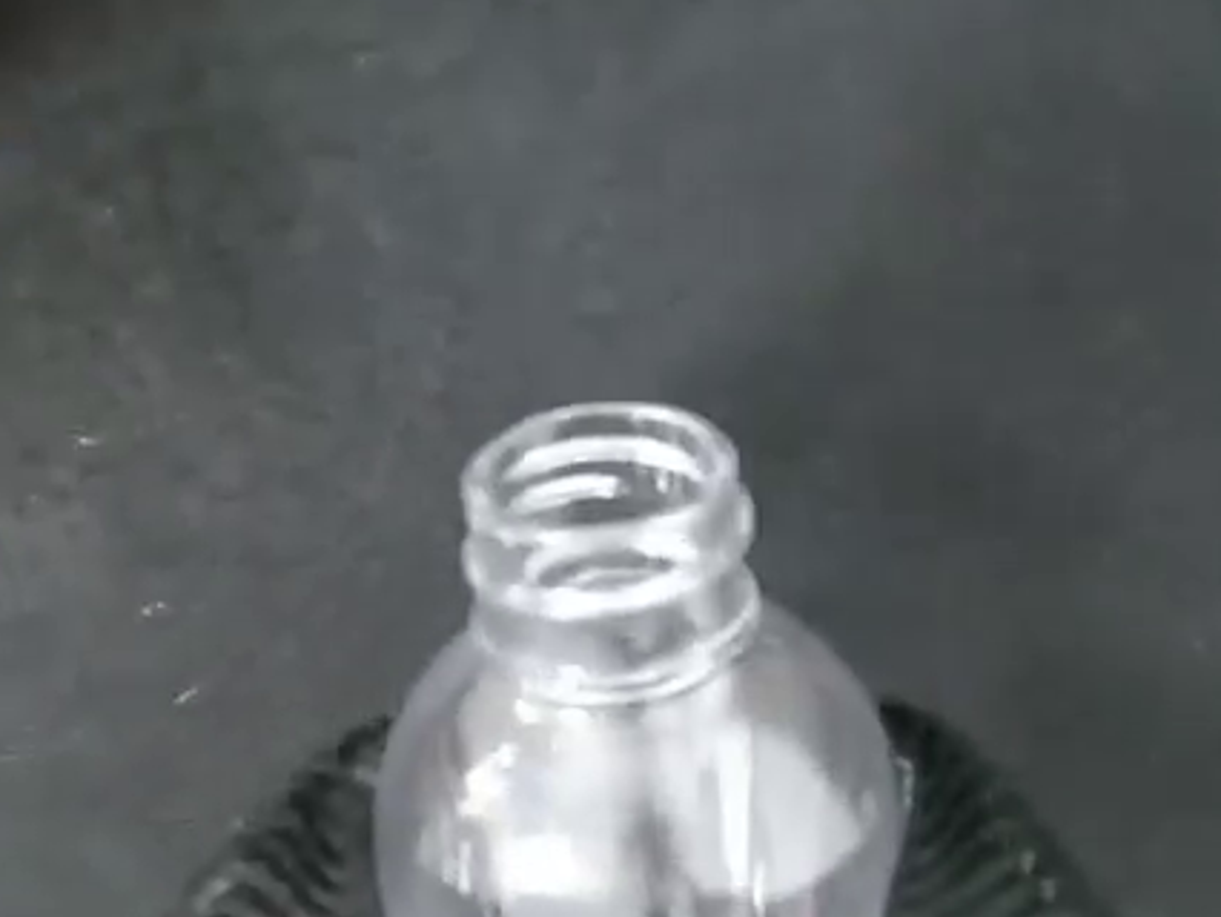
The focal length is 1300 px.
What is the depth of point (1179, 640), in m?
0.15
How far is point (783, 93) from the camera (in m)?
0.12
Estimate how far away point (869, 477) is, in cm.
14.1
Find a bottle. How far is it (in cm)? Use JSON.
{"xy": [640, 812], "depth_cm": 10.7}
